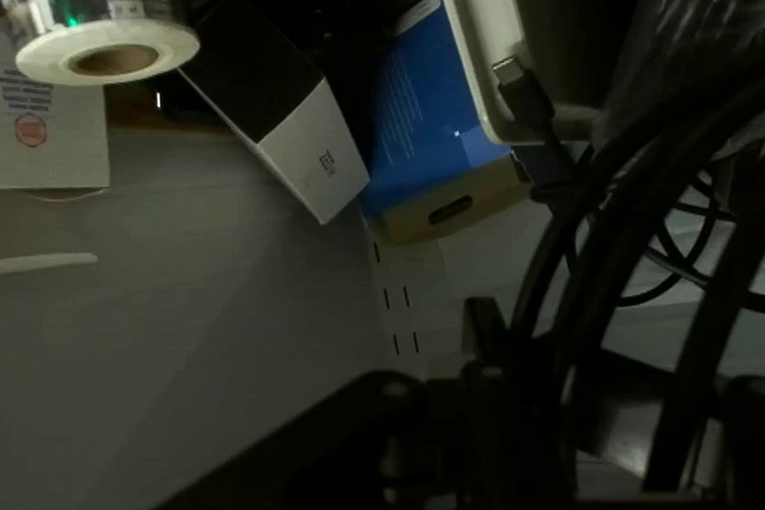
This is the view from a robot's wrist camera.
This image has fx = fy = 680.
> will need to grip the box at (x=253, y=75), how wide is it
About 5 cm, judging by the image.
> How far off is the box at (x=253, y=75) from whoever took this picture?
Maybe 31 cm.
